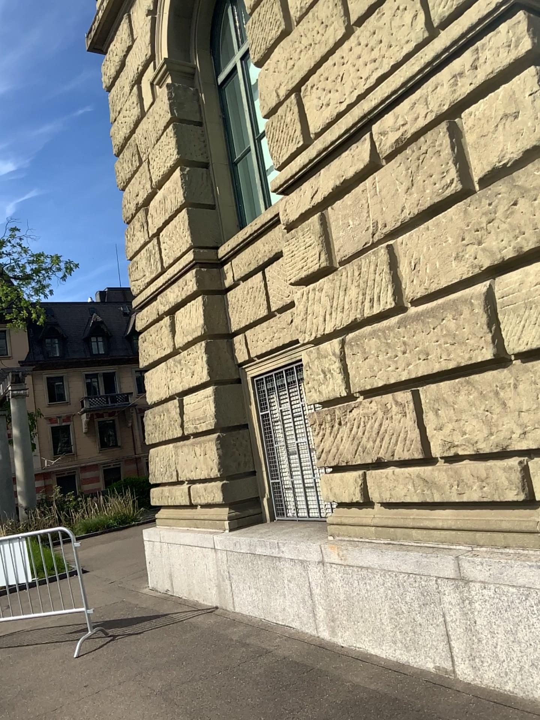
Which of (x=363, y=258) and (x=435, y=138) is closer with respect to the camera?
(x=435, y=138)

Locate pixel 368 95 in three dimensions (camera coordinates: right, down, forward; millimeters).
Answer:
(685, -1763, 4121)

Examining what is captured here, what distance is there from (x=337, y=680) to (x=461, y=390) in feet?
6.56

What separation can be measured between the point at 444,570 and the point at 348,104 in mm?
3194

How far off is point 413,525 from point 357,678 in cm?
102

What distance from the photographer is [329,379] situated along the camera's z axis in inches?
181

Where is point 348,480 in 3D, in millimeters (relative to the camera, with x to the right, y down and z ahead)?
(593, 953, 4441)

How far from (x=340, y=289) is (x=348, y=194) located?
70cm

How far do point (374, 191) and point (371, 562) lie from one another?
2.53m

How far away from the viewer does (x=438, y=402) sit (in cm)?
370

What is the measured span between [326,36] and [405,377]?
103 inches

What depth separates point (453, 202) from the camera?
3.58 metres

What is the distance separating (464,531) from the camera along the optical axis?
357 cm

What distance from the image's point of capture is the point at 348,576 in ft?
13.8

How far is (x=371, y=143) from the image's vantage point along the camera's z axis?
4.12m

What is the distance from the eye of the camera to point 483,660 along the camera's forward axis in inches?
131

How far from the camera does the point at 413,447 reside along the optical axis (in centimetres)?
389

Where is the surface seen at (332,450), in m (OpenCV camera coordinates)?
(0.48, 0.74, 4.56)

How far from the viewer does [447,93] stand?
3.57 m
